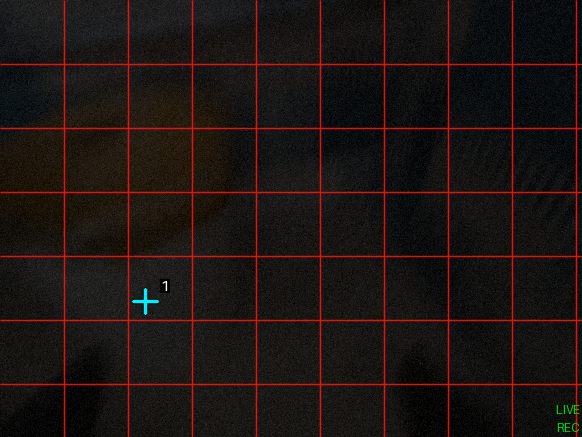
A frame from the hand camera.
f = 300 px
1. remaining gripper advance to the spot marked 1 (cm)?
Close to 16.7 centimetres.
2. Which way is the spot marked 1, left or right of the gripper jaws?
Confirmed: left.
